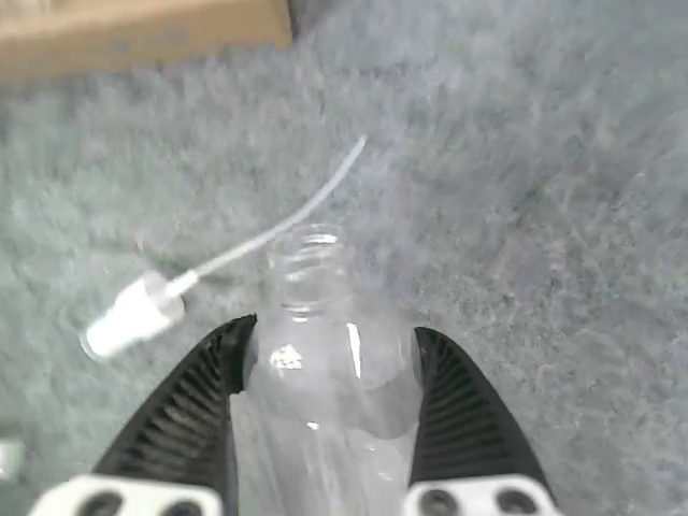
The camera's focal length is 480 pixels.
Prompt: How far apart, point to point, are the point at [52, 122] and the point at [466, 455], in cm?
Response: Estimated: 22.4 cm.

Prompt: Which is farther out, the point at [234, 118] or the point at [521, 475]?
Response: The point at [234, 118], I'd say.

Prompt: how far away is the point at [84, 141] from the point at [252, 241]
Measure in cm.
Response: That's roughly 8.6 cm.

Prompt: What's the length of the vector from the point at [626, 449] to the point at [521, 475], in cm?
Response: Roughly 18.7 cm.

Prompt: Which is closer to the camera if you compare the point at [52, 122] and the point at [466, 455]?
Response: The point at [466, 455] is nearer.

